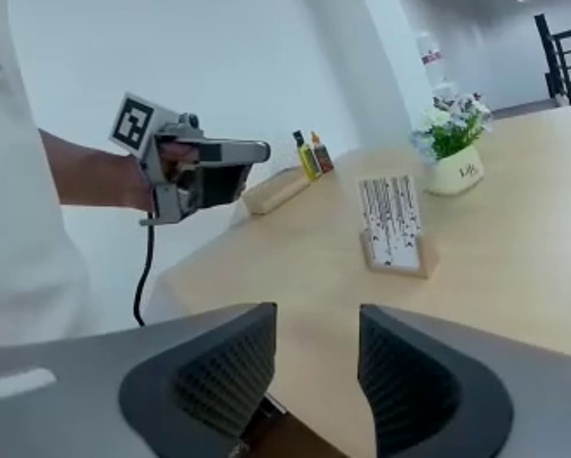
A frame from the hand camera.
Tell me if the spot at pixel (471, 68) is nearer to the camera than 5 m. (Y/N) -> Y
distance from the spot at pixel (502, 91) to the spot at pixel (346, 136)? Roughly is fine. -> 4.87 m
Is the separation between the spot at pixel (131, 170) and the camera under 0.6 m? (Y/N) -> Y
How much is the distance from the spot at pixel (139, 42) to the spot at pixel (471, 68)? Roughly is fine. -> 4.34 m
